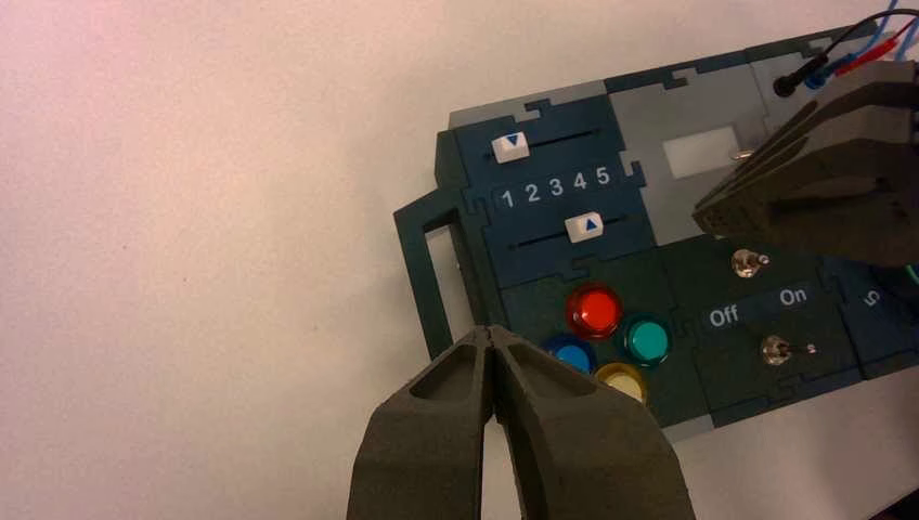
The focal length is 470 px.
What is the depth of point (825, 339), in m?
0.280
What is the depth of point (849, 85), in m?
0.169
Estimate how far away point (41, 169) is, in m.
0.341
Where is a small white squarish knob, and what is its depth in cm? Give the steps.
Location: (584, 226)
Edge pixels: (567, 232), (603, 221)
Size in the image = sqrt((603 - 567)^2 + (232 - 221)^2) = 38 px
True size ≈ 2.0 cm
Depth = focal length * true size / size in the image = 470 * 2.0 / 38 = 24.7 cm
